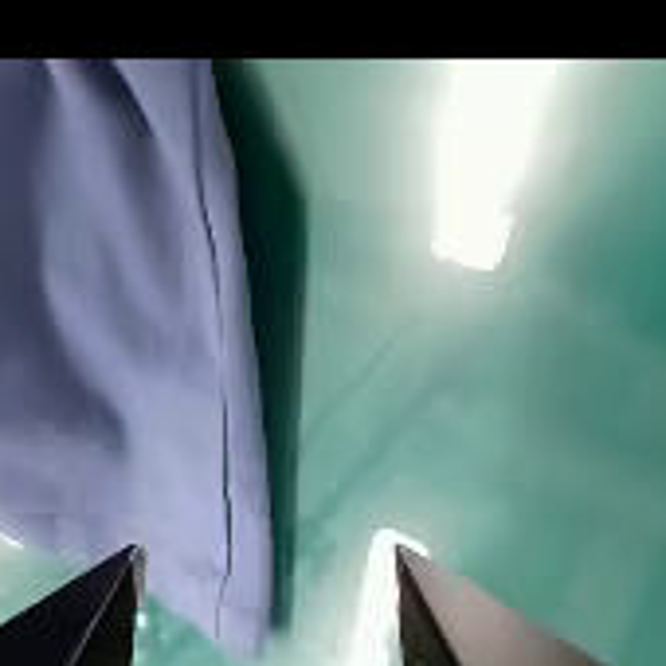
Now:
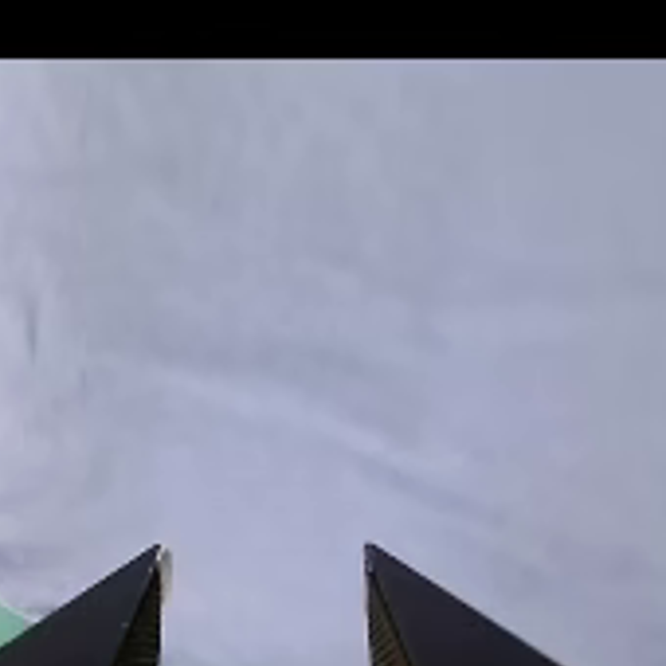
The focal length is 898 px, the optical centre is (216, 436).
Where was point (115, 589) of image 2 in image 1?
on the gripper
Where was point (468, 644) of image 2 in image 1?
on the gripper
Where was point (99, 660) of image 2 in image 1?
on the gripper
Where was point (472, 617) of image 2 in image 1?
on the gripper
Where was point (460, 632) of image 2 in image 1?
on the gripper
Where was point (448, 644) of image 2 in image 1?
on the gripper
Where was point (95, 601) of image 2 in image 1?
on the gripper
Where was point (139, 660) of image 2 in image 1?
on the gripper
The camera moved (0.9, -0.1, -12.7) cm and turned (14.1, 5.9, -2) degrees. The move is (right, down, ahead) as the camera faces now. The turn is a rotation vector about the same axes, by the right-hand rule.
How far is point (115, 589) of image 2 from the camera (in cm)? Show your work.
Same point in image 1: it moves with the camera, so can't triangulate
Depth by eye ~ 14.3 cm
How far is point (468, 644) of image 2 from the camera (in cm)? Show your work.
Same point in image 1: it moves with the camera, so can't triangulate
Depth by eye ~ 12.8 cm
